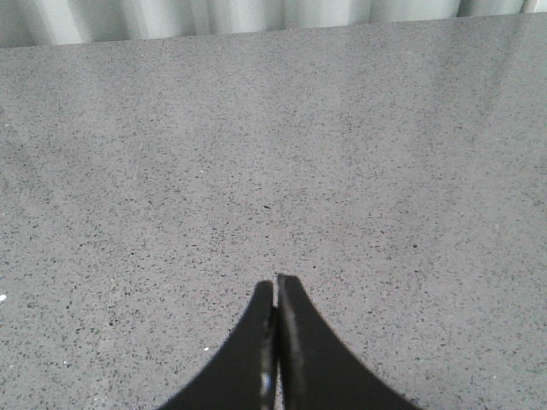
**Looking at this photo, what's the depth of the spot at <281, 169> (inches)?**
Roughly 16.1 in from the viewpoint.

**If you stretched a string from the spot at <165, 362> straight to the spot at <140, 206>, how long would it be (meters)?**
Approximately 0.150 m.

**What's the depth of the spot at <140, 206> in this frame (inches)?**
14.9 in.

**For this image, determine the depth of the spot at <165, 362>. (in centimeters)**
About 27.6 cm from the camera.

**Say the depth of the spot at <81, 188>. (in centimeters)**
Approximately 39.6 cm.

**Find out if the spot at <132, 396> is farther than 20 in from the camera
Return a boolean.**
false

